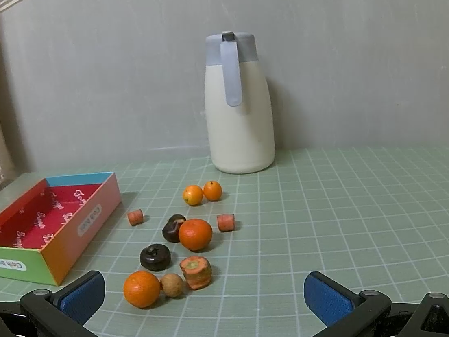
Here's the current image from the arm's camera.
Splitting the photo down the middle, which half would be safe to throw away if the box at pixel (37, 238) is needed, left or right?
Right
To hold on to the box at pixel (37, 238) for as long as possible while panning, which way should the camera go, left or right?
Left
